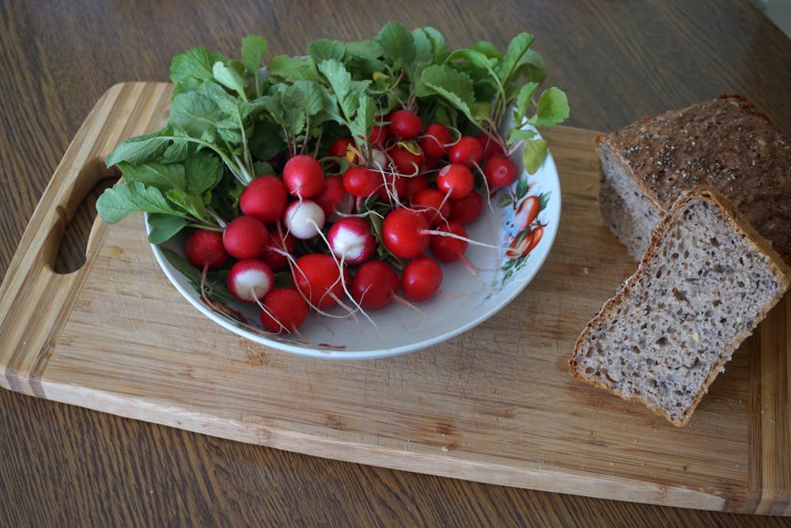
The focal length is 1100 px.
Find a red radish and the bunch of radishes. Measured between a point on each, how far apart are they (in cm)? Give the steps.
Red radish: pixel (319, 279), depth ~ 53.8 cm
Bunch of radishes: pixel (356, 222), depth ~ 54.4 cm
Offset across the image ~ 3.3 cm
Depth offset = 54.4 - 53.8 = 0.6 cm
Total distance = sqrt(offset across the image**2 + depth offset**2) = sqrt(3.3**2 + 0.6**2) = 3.4 cm
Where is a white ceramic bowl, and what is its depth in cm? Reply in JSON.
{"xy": [399, 317], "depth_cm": 55.4}
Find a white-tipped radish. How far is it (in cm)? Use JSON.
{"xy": [351, 240], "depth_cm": 54.1}
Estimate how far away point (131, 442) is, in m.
0.542
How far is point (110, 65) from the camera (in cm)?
69.9
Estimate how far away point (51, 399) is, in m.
0.553
